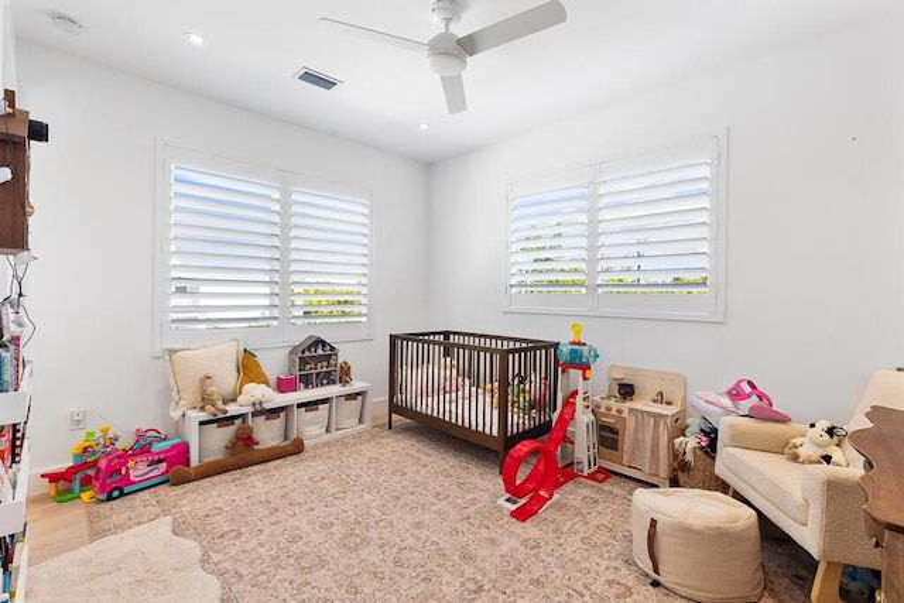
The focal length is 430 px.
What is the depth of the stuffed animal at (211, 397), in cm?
302.3
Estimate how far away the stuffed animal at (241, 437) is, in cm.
308.4
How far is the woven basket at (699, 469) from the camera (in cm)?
247.5
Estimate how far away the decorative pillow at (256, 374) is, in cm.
332.6
